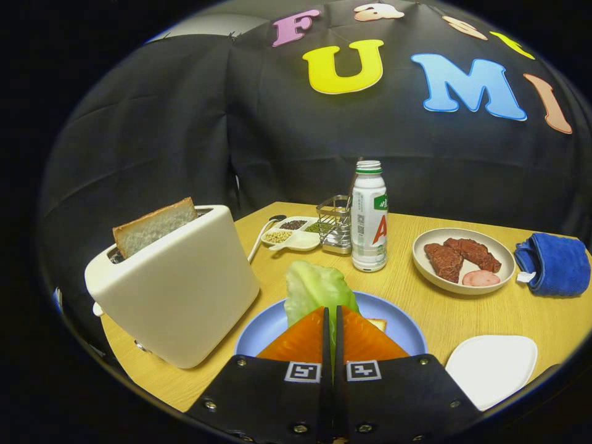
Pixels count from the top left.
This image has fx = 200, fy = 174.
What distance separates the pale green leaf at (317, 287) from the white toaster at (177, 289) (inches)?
5.7 inches or so.
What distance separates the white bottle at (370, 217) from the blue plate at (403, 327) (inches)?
7.3 inches or so.
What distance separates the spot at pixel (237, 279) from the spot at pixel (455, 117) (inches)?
28.1 inches or so.
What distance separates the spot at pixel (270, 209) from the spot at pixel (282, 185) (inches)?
5.9 inches or so.
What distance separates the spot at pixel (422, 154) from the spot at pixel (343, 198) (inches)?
12.9 inches or so.
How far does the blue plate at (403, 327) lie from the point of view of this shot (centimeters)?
Close to 18.0 centimeters.
